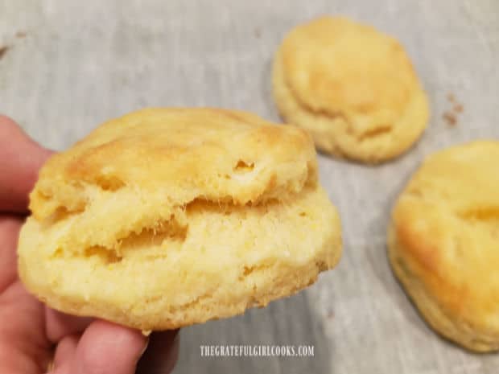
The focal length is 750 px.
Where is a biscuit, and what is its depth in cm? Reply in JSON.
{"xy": [178, 219], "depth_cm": 15.3}
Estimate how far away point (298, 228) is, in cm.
16.1
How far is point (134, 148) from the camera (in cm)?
15.4
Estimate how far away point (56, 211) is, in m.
0.164
